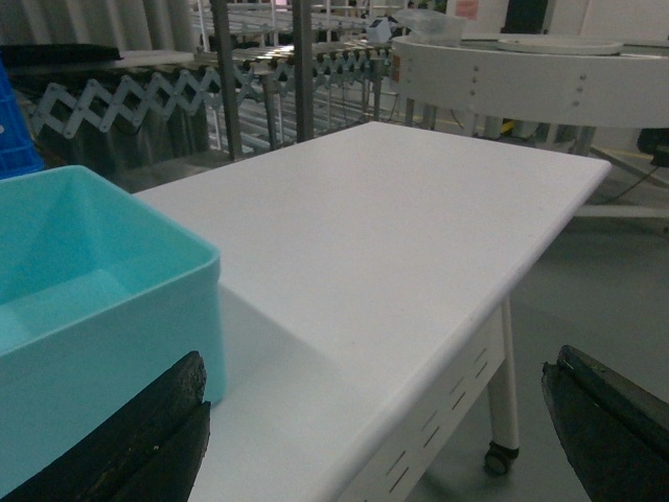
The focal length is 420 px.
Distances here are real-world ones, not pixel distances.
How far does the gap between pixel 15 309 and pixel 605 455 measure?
0.43 m

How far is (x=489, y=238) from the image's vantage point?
0.48 metres

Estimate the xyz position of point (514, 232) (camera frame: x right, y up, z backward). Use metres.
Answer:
(0.198, 0.035, -0.496)

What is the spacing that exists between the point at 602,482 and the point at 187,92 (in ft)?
5.94

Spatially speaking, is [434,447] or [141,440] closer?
[141,440]

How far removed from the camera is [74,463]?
0.06m

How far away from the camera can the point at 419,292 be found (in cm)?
38.8

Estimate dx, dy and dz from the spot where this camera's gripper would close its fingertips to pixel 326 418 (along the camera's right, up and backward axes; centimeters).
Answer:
(-2.1, -7.7, -16.6)

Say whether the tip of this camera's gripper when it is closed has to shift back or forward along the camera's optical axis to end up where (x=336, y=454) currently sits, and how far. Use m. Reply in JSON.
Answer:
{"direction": "forward", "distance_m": 0.145}

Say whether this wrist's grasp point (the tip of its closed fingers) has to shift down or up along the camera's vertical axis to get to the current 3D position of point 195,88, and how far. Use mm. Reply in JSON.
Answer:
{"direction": "up", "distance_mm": 695}

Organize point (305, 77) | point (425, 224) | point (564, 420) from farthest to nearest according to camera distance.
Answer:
point (305, 77), point (425, 224), point (564, 420)

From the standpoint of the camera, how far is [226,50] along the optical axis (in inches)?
54.44

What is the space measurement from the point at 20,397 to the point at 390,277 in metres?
0.30

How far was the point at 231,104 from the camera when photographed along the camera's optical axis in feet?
4.81

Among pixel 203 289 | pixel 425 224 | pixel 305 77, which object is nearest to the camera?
pixel 203 289

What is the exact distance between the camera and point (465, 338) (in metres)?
0.34

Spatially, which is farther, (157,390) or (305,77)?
(305,77)

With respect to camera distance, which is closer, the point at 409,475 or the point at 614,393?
the point at 614,393

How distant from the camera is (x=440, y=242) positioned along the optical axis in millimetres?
476

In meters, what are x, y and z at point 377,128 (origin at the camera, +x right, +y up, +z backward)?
(0.069, 0.295, -0.924)

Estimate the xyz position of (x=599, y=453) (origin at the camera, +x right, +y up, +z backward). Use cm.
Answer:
(5.1, -3.9, -8.5)

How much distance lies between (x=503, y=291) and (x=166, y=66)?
5.389ft

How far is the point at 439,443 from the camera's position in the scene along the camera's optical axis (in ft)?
2.25

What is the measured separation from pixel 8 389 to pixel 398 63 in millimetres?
2142

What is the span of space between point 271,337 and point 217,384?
0.07 metres

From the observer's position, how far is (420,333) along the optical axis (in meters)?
0.34

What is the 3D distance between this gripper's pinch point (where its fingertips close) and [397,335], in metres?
0.24
